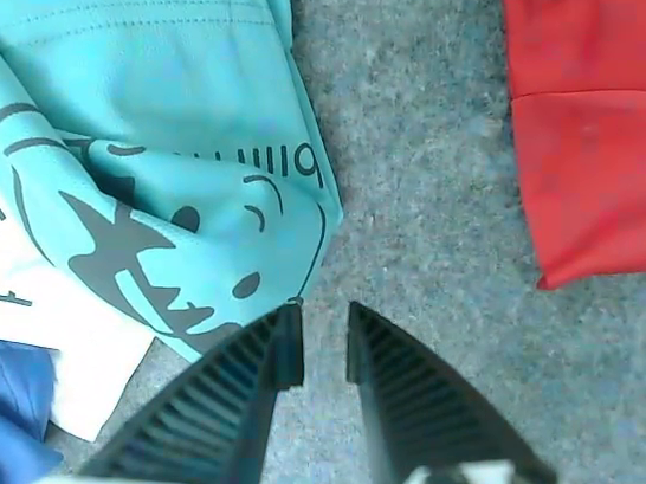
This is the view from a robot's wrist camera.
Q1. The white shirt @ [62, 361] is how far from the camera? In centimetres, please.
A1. From the viewpoint of this photo, the white shirt @ [62, 361] is 24.8 centimetres away.

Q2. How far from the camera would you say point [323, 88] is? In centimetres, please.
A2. Relative to the camera, point [323, 88] sits at a depth of 22.6 centimetres.

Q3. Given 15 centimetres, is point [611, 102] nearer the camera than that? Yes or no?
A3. No

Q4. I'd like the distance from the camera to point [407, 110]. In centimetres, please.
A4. Point [407, 110] sits 22.6 centimetres from the camera.

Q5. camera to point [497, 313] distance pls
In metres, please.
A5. In this image, the depth of point [497, 313] is roughly 0.244 metres.

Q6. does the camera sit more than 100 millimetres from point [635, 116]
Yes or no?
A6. Yes

